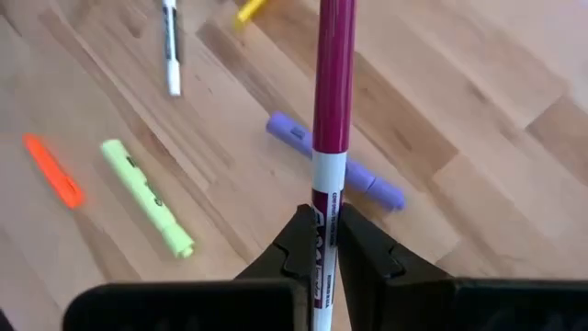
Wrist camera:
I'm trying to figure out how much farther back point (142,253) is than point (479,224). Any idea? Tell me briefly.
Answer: Around 44 mm, I think.
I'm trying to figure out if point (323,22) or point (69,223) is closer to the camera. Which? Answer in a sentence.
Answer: That's point (323,22).
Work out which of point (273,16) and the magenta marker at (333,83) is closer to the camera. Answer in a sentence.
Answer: The closer one is the magenta marker at (333,83).
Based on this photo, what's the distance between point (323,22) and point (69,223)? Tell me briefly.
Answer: Somewhere around 312 mm.
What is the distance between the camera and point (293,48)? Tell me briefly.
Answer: 251 mm, roughly.
